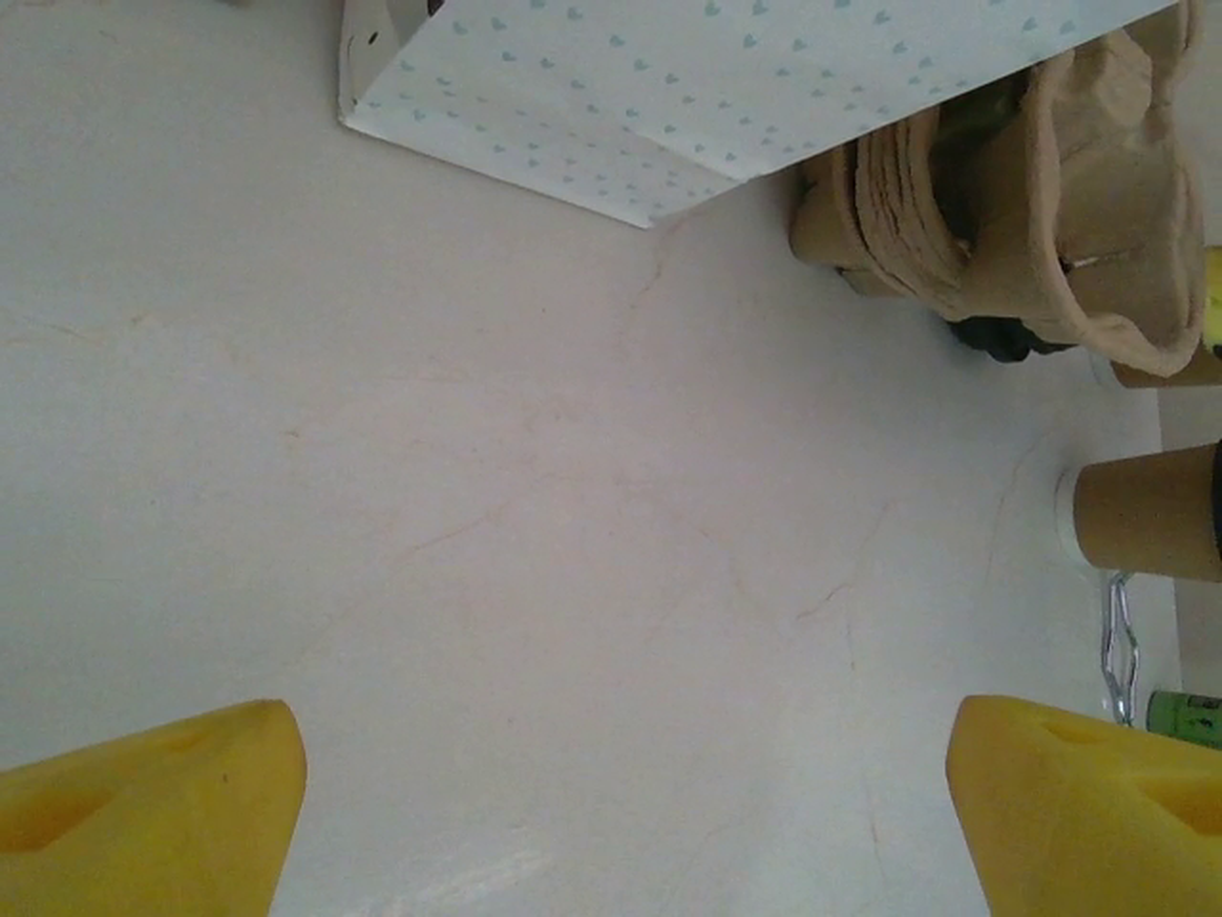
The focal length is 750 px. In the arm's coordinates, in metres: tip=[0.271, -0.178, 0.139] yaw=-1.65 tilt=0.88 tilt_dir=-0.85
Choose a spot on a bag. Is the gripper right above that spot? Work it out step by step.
Bag: pixel (726, 86)
Spot straight below the gripper: (307, 654)
Offset right in the picture ≈ 0.066 m
Offset up in the picture ≈ 0.137 m
Picture right, in the arm's axes = (cos(yaw), sin(yaw)) = (cos(-1.65), sin(-1.65)) = (-0.079, -0.997)
Picture up, in the arm's axes = (-sin(yaw), cos(yaw)) = (0.997, -0.079)
Move = offset right · picture right + offset up · picture up = 0.066 · (-0.079, -0.997) + 0.137 · (0.997, -0.079) = (0.131, -0.077) m
Goal = tip + move = (0.271, -0.178) + (0.131, -0.077) = (0.402, -0.255) m
Length of the move = √(0.131² + (-0.077)²) = 0.152 m
Lined up (within 0.02 m)? 0.152 ≥ 0.02, so no
